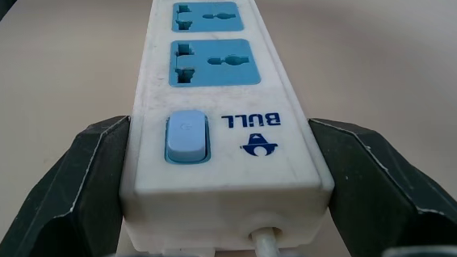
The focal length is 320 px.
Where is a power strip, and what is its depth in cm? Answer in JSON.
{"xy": [215, 66], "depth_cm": 11.7}
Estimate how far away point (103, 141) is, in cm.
7.7
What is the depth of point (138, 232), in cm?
8.3
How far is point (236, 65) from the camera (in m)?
0.118
